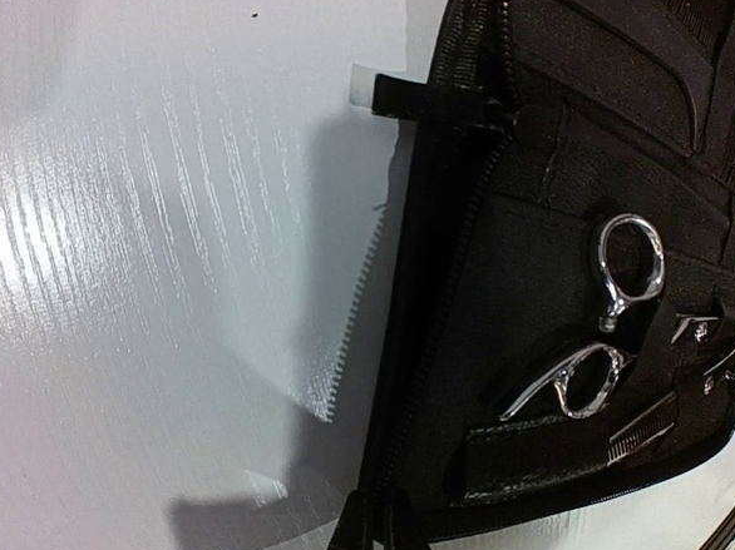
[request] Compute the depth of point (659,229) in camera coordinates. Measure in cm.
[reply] The camera is 10.9 cm from point (659,229).
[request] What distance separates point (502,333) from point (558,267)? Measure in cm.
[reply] It's about 2.1 cm.
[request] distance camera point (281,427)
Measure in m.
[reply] Looks like 0.088 m.
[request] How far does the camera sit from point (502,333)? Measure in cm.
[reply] Its depth is about 9.3 cm.
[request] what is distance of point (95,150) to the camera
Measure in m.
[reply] The depth is 0.068 m.
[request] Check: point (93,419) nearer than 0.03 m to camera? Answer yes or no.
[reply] No
